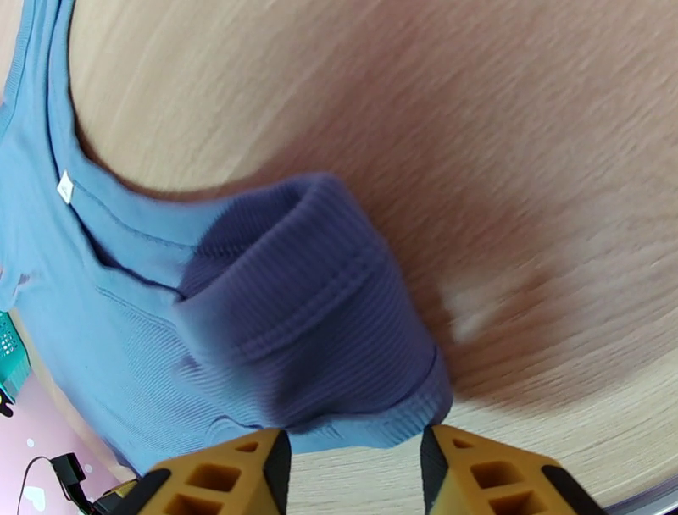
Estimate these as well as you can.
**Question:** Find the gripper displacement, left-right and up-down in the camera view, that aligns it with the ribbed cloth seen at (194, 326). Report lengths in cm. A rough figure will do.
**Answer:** left 5; up 3

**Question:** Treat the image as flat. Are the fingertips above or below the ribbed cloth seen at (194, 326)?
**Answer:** below

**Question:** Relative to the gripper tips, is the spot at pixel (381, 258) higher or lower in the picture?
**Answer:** higher

